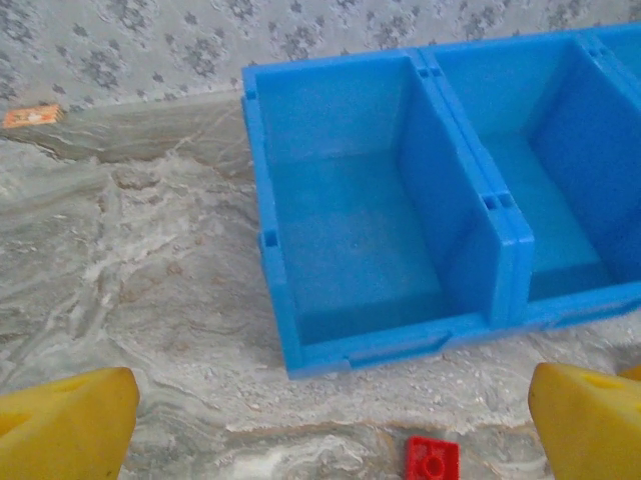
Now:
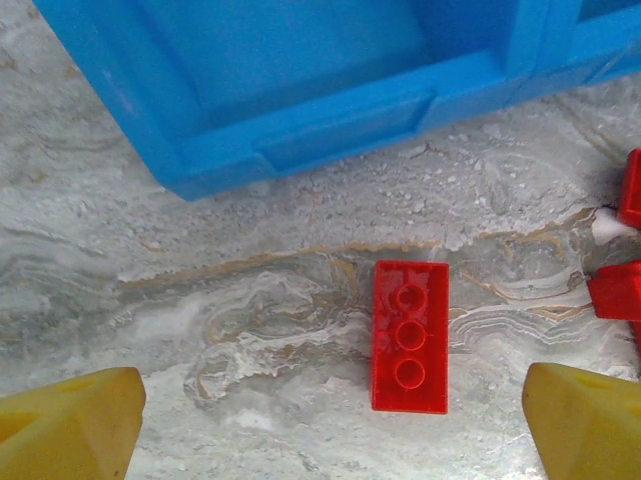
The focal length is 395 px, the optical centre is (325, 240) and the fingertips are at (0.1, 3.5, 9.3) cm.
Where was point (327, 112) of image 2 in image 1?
[387, 338]
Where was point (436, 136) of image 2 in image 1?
[449, 351]
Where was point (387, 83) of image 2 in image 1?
[422, 325]
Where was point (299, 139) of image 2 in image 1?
[369, 352]
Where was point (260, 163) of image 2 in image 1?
[345, 364]
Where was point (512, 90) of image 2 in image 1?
[495, 334]
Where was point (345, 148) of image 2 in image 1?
[393, 356]
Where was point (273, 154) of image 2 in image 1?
[354, 360]
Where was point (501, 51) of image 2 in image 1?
[487, 314]
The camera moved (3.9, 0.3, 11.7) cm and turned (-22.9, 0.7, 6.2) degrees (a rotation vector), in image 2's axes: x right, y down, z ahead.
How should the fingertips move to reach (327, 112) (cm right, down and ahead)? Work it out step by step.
In image 1: (387, 338)
Lens distortion: small
Without the rotation = (387, 338) rotated by (22.9, -0.7, -6.2) degrees = (383, 171)
Disparity in y = 171 − 112 = 59 px
Pixels from centre = 171 − 240 = -69 px
Depth = (focal length × move down − pixels from centre × move ahead) / disparity = (395 × 0.3 − (-69) × 11.7) / 59 = (118.5 − (-807.3)) / 59 = 925.8 / 59 = 15.7 cm
Right of the camera = (x − centre x) × depth / focal length = (327 − 325) × 15.7 / 395 = 0.1 cm
Down from the camera = (y − centre y) × depth / focal length = (112 − 240) × 15.7 / 395 = -5.1 cm
From the fingertips = (right, down, depth) − fingertips = (0.1, -5.1, 15.7) − (0.1, 3.5, 9.3) = (0.0, -8.6, 6.4) cm
Would the fingertips close on that exact spot? no
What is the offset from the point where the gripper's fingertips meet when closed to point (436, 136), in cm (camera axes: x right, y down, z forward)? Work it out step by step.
In image 1: (449, 351)
Lens distortion: small
Without the rotation = (449, 351) rotated by (22.9, -0.7, -6.2) degrees = (443, 177)
Disparity in y = 177 − 136 = 41 px
Pixels from centre = 177 − 240 = -63 px
Depth = (focal length × move down − pixels from centre × move ahead) / disparity = (395 × 0.3 − (-63) × 11.7) / 41 = (118.5 − (-737.1)) / 41 = 855.6 / 41 = 20.9 cm
Right of the camera = (x − centre x) × depth / focal length = (436 − 325) × 20.9 / 395 = 5.9 cm
Down from the camera = (y − centre y) × depth / focal length = (136 − 240) × 20.9 / 395 = -5.5 cm
From the fingertips = (right, down, depth) − fingertips = (5.9, -5.5, 20.9) − (0.1, 3.5, 9.3) = (5.8, -9.0, 11.6) cm
Would the fingertips close on that exact spot? no
